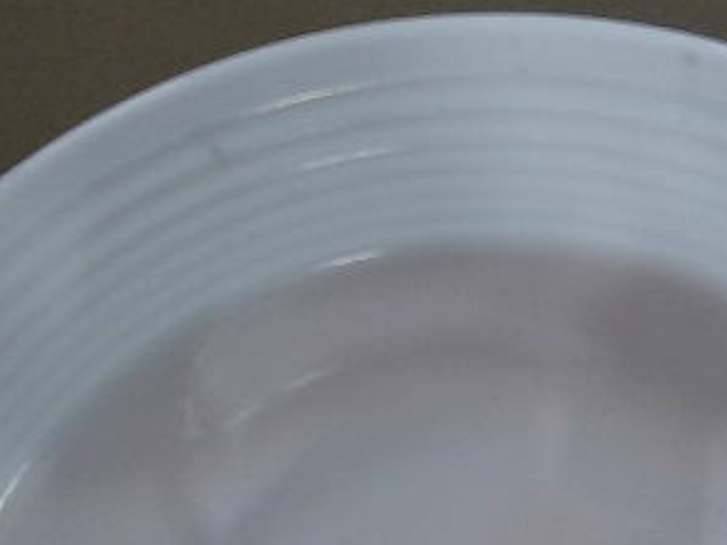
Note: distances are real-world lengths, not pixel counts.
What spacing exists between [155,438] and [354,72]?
0.06 meters

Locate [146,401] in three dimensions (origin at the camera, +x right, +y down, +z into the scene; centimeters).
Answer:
(-3.0, 1.8, 16.3)

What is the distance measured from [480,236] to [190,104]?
4.2 centimetres

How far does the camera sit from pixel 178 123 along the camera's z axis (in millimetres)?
150

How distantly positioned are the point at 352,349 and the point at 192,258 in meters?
0.03

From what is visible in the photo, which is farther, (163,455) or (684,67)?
(163,455)

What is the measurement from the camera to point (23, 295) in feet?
0.51

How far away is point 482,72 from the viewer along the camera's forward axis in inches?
5.76

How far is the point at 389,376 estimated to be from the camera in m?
0.17

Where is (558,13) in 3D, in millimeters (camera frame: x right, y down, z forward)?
(31, -41, 177)

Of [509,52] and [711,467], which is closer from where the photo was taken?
[509,52]

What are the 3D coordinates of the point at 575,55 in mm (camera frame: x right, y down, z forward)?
(27, -28, 144)

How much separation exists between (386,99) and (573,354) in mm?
47

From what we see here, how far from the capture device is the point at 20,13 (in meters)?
0.19

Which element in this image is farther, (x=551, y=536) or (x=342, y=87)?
(x=551, y=536)

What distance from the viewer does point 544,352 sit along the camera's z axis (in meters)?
0.17

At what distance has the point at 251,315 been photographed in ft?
0.52

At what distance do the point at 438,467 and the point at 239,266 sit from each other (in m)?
0.04

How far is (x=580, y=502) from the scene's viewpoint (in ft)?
0.57

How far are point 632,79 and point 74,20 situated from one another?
91 millimetres

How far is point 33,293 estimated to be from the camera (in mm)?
156
